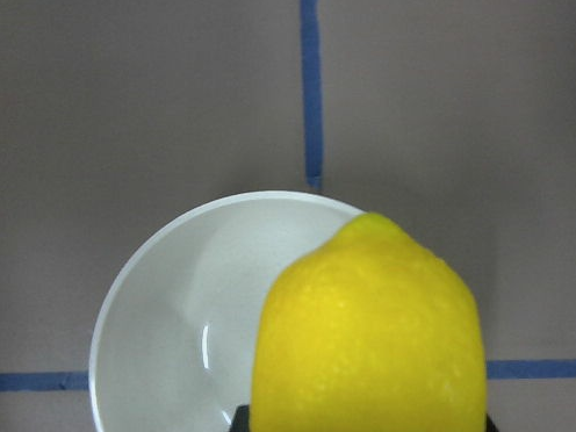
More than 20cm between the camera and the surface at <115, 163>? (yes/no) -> yes
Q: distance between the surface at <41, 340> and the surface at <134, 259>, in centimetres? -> about 11.7cm
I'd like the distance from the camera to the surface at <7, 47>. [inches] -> about 11.8in
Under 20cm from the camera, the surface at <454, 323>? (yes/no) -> yes
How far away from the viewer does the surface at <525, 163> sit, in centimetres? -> about 27.2cm
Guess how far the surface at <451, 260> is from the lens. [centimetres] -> about 27.5cm
